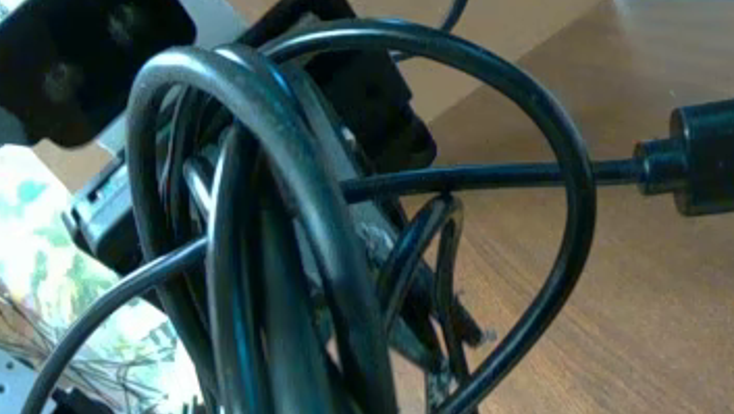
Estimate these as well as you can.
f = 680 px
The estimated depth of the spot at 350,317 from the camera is 2.8in.
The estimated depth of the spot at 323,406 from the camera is 2.6in.
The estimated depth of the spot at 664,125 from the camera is 25.1in.
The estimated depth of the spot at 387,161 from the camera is 8.7in.
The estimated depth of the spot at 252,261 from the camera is 2.9in.
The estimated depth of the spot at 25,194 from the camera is 96.7in.
